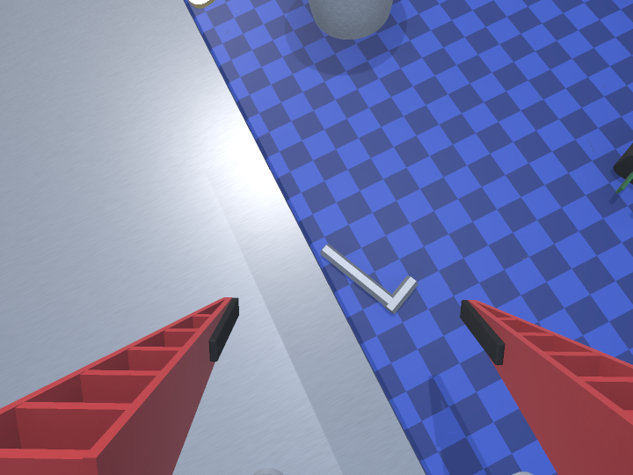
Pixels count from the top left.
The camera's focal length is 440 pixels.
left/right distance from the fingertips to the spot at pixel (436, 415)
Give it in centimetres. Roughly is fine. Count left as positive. -5
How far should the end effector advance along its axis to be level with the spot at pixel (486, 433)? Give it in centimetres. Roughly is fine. 4
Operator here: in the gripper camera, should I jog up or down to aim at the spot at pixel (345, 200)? up
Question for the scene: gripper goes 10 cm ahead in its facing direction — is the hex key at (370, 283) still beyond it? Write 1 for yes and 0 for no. 0
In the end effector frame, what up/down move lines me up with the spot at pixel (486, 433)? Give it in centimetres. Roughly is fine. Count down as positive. +8
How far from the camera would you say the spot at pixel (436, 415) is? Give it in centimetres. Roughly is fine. 23
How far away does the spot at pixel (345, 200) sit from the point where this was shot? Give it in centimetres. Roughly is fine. 27
